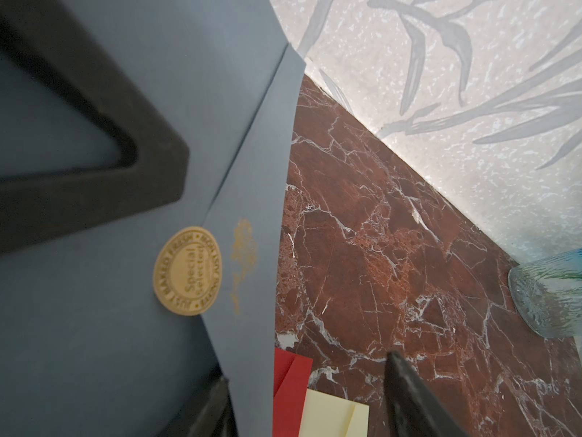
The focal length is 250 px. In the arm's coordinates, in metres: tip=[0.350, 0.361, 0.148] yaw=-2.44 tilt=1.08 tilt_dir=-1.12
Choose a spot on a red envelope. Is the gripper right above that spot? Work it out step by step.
Red envelope: at (293, 366)
Spot straight below the gripper: (239, 372)
Offset right in the image: about 0.048 m
Offset up in the image: about 0.005 m
Image right, in the arm's axes = (cos(yaw), sin(yaw)) = (cos(-2.44), sin(-2.44)) = (-0.764, -0.645)
Image up, in the arm's axes = (-sin(yaw), cos(yaw)) = (0.645, -0.764)
Move = offset right * image right + offset up * image up = 0.048 * (-0.764, -0.645) + 0.005 * (0.645, -0.764) = (-0.033, -0.035) m
New position = tip + move = (0.350, 0.361) + (-0.033, -0.035) = (0.317, 0.326) m
Length of the move = sqrt((-0.033)^2 + (-0.035)^2) = 0.048 m
Lined up (within 0.02 m)? 0.048 >= 0.02, so no
